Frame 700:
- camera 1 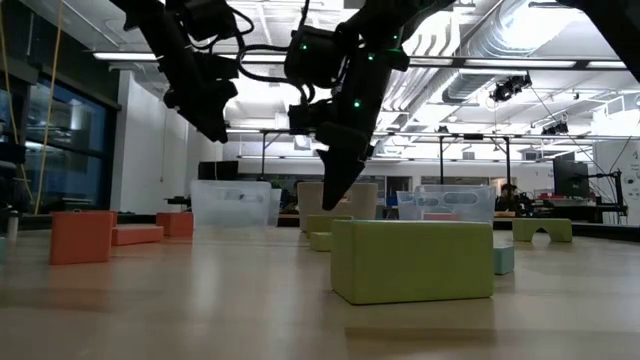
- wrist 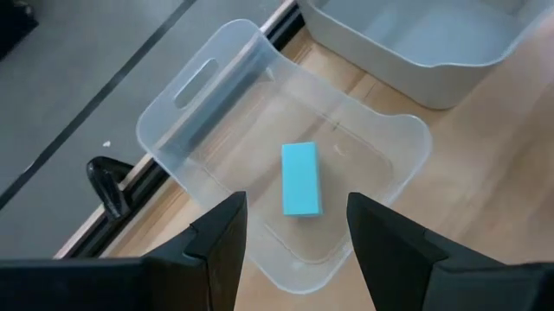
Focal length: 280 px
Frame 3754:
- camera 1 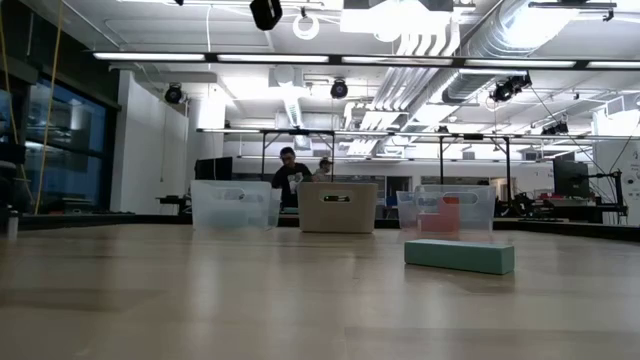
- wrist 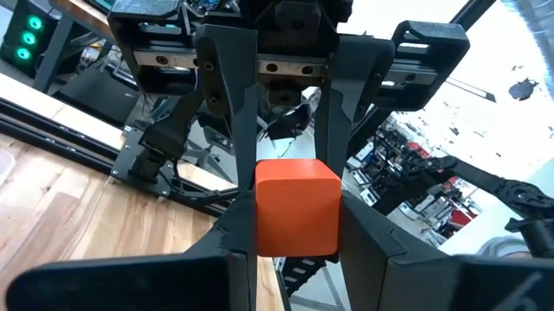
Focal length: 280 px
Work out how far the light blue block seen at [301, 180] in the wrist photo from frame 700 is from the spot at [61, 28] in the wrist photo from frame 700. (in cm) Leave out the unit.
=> 213
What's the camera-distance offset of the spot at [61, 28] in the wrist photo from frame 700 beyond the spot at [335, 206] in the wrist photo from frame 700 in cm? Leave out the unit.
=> 143
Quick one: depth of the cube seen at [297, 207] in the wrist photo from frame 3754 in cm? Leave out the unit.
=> 10
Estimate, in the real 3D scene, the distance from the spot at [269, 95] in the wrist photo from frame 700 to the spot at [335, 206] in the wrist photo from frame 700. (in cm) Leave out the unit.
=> 13
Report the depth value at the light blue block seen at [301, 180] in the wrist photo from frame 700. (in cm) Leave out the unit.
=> 23
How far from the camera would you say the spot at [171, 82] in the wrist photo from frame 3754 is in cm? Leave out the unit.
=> 20
